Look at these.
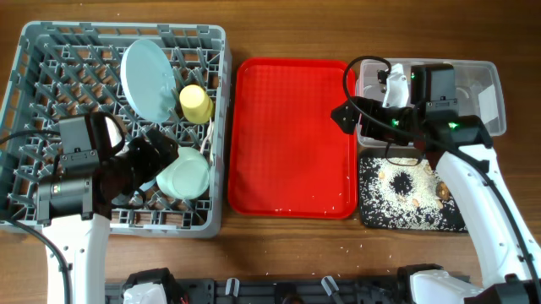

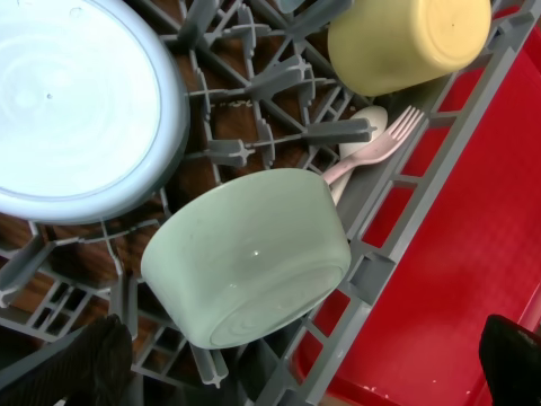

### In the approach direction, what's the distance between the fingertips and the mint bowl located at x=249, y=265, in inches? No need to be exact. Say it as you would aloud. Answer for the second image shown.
Three inches.

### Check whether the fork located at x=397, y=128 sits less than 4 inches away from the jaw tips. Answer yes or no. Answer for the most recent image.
No.

